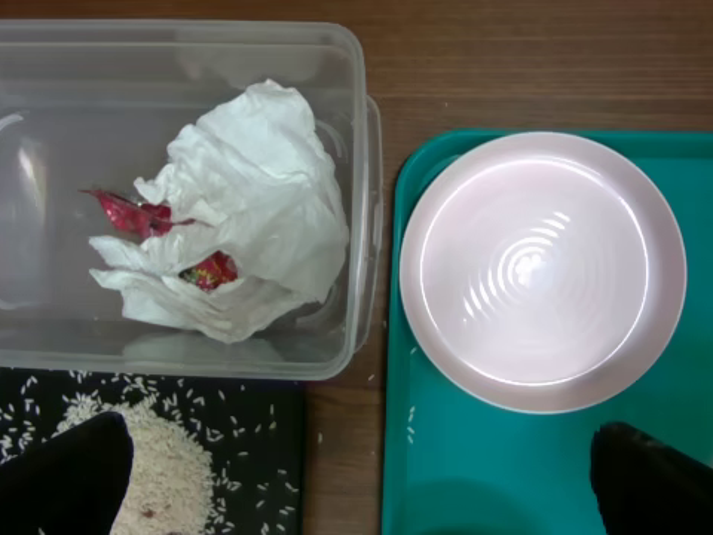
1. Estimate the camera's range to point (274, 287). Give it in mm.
305 millimeters
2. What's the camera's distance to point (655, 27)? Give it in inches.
13.1 inches
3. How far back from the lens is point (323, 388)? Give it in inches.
13.7 inches
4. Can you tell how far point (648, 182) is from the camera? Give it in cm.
30.7 centimeters
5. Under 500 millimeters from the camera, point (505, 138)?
yes
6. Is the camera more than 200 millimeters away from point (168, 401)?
yes
